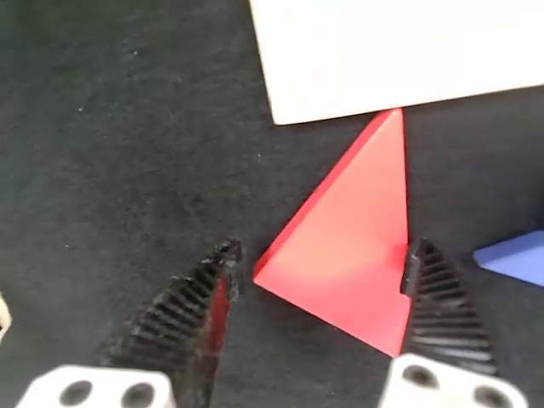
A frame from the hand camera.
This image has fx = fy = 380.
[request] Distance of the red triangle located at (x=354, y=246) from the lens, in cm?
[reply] The range from the camera to the red triangle located at (x=354, y=246) is 12.5 cm.
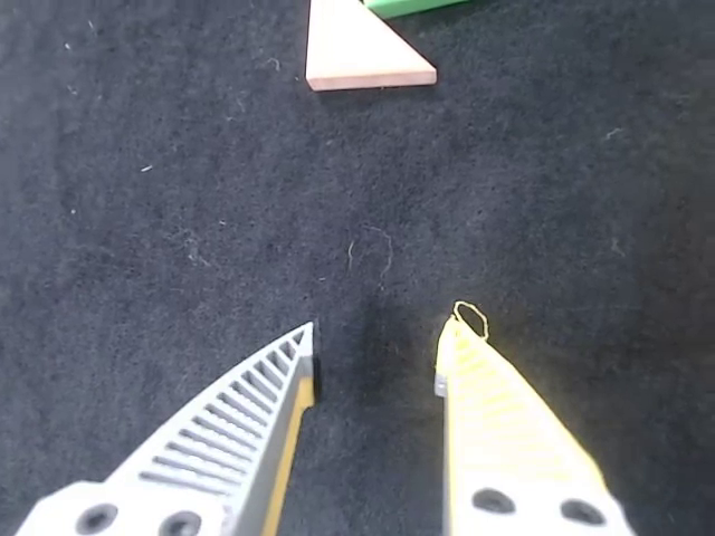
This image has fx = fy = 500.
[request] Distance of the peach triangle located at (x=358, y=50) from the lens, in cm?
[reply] The range from the camera to the peach triangle located at (x=358, y=50) is 14.4 cm.
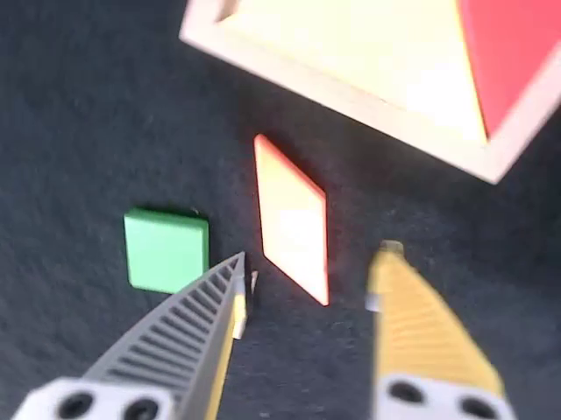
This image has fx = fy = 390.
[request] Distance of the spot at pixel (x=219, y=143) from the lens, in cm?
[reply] The range from the camera to the spot at pixel (x=219, y=143) is 15.2 cm.
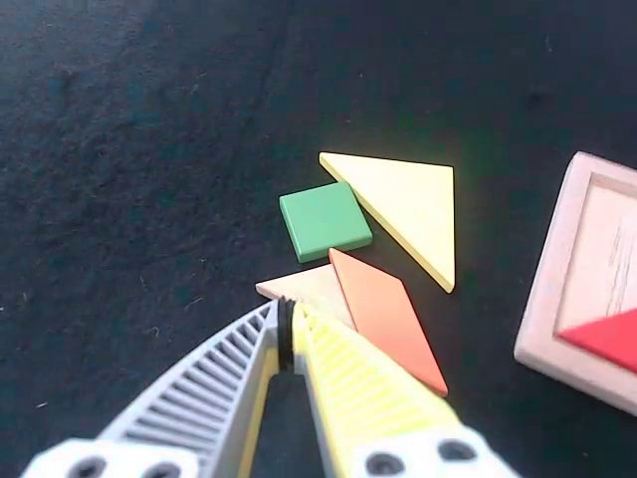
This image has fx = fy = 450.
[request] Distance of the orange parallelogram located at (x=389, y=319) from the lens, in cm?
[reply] The range from the camera to the orange parallelogram located at (x=389, y=319) is 17.9 cm.
